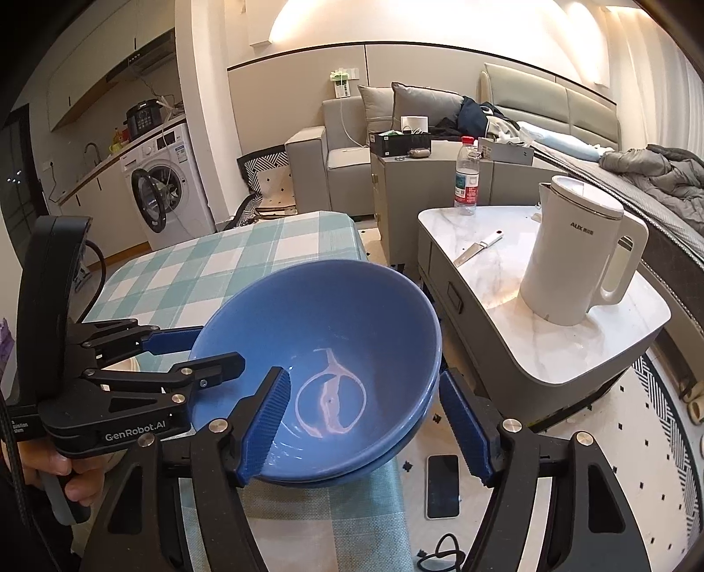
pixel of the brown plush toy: brown plush toy not found
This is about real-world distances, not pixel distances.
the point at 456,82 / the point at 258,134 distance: 160.1 cm
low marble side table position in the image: 572,343
